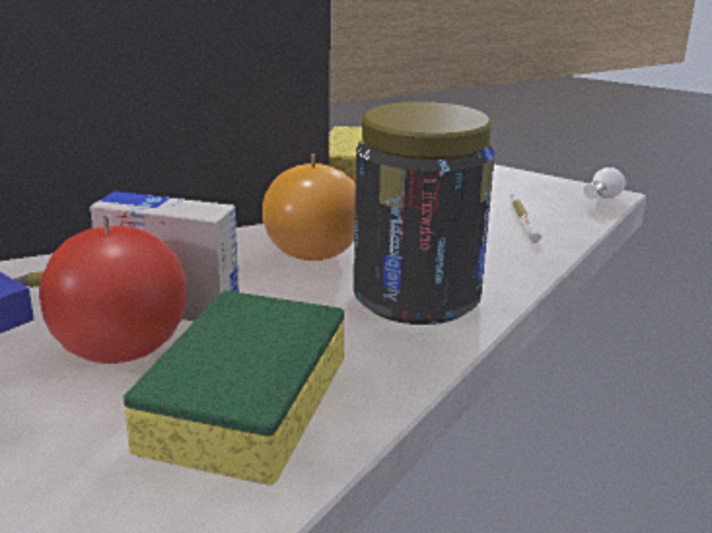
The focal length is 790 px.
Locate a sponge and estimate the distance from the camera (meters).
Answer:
(238, 386), 0.361 meters

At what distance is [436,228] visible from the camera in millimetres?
451

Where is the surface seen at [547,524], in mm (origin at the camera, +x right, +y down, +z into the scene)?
(342, 461, 1450)

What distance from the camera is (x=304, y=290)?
52.2 centimetres

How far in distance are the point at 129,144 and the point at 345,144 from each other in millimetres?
212

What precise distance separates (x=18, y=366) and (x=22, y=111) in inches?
7.26

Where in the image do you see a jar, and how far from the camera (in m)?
(423, 211), 0.446 m

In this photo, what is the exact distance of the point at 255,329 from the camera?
408 millimetres

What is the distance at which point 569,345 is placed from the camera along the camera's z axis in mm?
2020

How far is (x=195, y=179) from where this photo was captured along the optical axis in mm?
587

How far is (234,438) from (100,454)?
7.2cm

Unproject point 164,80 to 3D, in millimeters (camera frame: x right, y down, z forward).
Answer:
(-134, -130, 549)

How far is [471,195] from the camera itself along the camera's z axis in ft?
1.479

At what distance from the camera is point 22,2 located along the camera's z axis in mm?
492

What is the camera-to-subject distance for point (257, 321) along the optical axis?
416 mm
